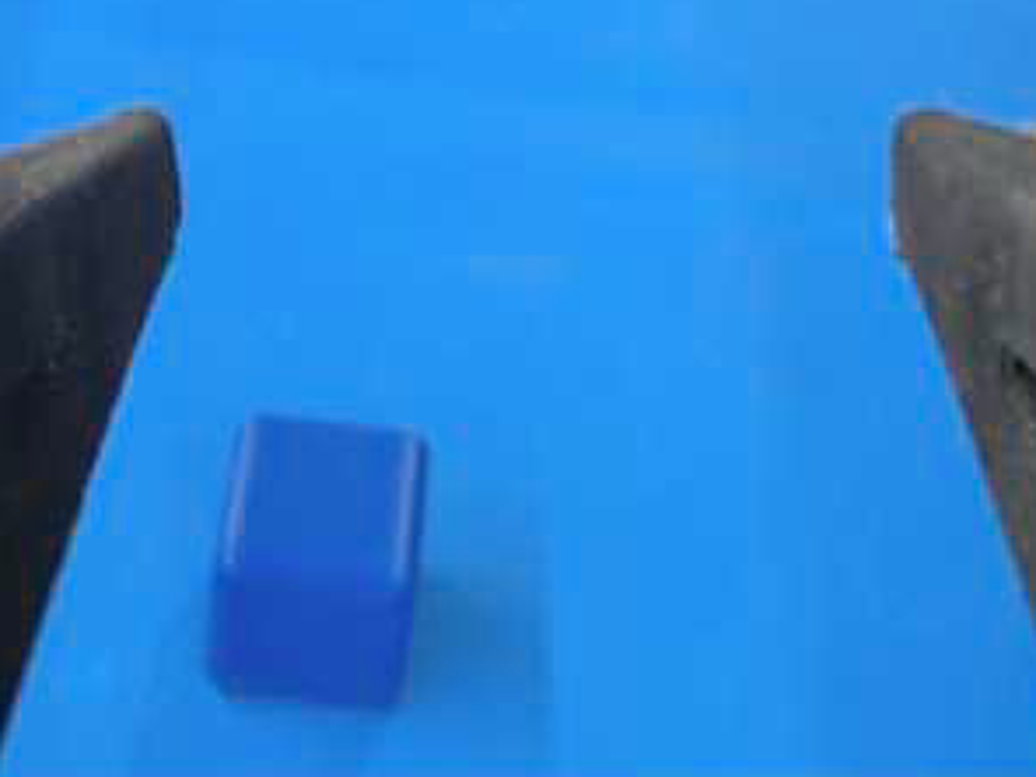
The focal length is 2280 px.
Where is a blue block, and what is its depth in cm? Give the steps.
Pixel: (327, 495)
Edges: (304, 698), (333, 423)
Apparent size = √((333 - 304)² + (698 - 423)²) = 277 px
Physical size ≈ 5.3 cm
Distance from the camera = focal length · physical size / apparent size = 2280 · 5.3 / 277 = 43.6 cm
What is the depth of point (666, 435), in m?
0.507
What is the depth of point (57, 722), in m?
0.422
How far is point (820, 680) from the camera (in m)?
0.462
